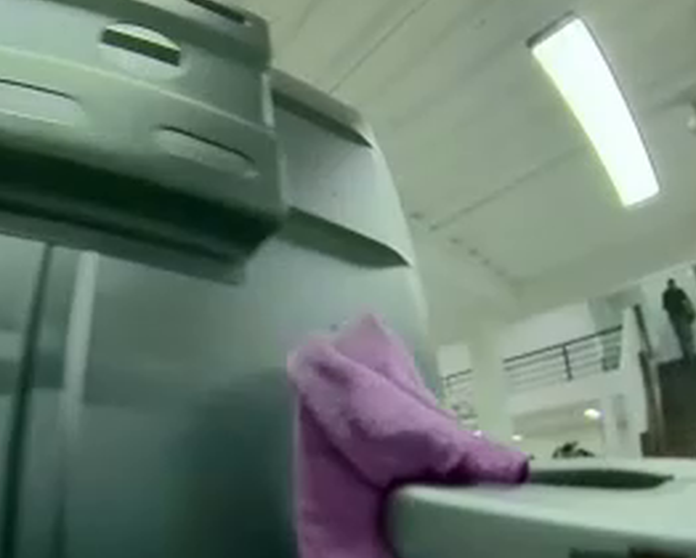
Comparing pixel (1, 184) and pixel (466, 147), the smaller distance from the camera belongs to pixel (1, 184).
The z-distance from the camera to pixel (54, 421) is 0.112 m.
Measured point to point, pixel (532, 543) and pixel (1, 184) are 0.159 m apart.
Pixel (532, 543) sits 0.090 m from the camera.
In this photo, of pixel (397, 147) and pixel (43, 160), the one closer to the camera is pixel (43, 160).
